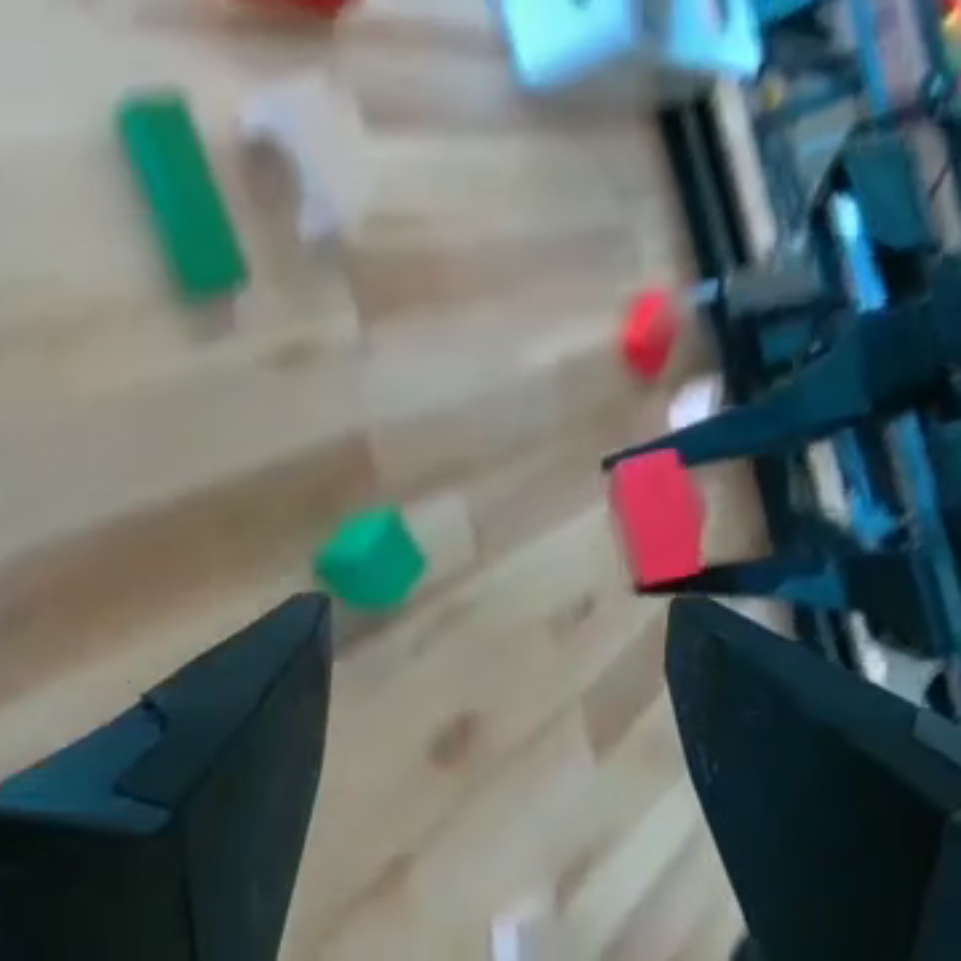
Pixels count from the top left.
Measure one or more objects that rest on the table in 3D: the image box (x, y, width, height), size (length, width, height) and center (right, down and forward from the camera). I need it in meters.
- white plastic piece: [240, 72, 131, 171]; [0.088, 0.057, 0.031]; [-0.075, -0.150, 0.372] m

